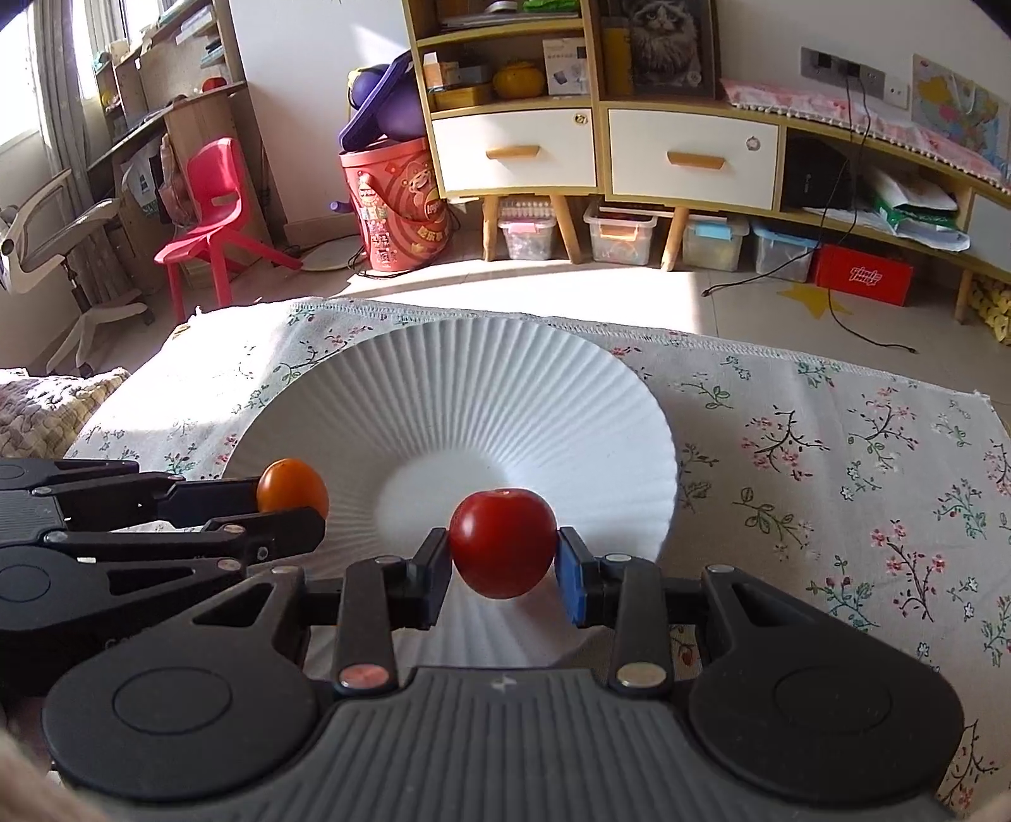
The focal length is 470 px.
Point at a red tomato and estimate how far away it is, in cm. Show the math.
Location: (503, 537)
Edges: (500, 489), (506, 598)
Size in pixels = √((506 − 500)² + (598 − 489)²) = 109 px
True size ≈ 3.3 cm
Distance = focal length × true size / size in pixels = 470 × 3.3 / 109 = 14.2 cm
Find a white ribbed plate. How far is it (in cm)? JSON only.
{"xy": [419, 418], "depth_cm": 25.6}
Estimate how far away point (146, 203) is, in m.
1.323
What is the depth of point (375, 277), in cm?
121.1
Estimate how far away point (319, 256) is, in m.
1.378
